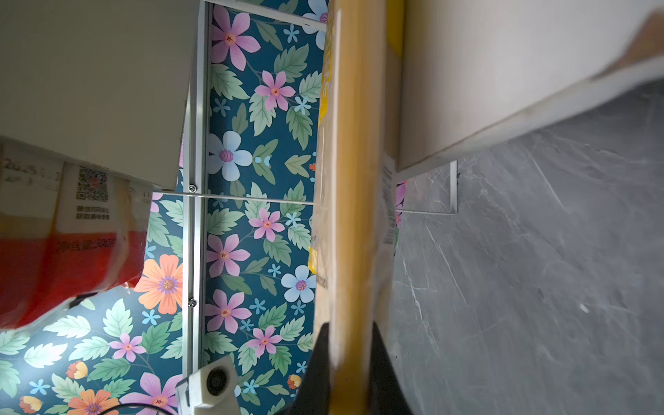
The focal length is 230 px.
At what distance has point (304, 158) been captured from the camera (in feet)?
1.576

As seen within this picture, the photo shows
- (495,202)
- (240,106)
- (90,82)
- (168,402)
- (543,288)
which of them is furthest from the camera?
(168,402)

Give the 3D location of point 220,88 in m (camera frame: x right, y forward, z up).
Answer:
(-0.230, 0.420, 0.192)

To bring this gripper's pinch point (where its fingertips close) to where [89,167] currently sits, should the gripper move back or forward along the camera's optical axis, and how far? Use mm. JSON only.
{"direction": "forward", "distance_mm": 45}

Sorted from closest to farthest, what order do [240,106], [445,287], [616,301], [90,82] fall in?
1. [90,82]
2. [616,301]
3. [445,287]
4. [240,106]

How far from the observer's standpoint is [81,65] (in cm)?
12.4

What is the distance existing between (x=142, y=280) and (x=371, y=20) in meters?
0.598

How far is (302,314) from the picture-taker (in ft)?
1.792

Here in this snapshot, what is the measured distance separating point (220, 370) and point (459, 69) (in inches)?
11.49

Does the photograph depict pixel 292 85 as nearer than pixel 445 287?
No

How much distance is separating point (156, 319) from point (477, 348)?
0.581 m

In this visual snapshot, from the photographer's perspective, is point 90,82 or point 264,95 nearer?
point 90,82

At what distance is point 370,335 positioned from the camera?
72 millimetres

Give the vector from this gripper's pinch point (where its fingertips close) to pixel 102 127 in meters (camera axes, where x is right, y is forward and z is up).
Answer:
(-0.145, 0.044, 0.091)

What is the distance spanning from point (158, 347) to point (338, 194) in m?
0.641

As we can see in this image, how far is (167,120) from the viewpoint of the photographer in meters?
0.205

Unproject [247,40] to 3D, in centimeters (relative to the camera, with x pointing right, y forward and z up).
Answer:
(-18.1, 41.6, 26.9)

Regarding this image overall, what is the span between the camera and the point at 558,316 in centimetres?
18.5

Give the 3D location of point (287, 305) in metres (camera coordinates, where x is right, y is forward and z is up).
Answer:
(-0.138, 0.534, -0.227)

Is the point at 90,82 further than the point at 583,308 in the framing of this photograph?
No

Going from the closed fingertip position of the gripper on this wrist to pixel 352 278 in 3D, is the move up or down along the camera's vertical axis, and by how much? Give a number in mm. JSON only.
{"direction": "up", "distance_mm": 29}

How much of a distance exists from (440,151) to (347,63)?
0.138 feet

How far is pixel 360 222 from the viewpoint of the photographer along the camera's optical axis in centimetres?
6.7

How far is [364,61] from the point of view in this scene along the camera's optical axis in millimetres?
64

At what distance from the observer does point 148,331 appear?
0.473 m

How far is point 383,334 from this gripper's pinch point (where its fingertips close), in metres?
0.020

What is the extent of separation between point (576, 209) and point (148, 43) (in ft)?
1.146
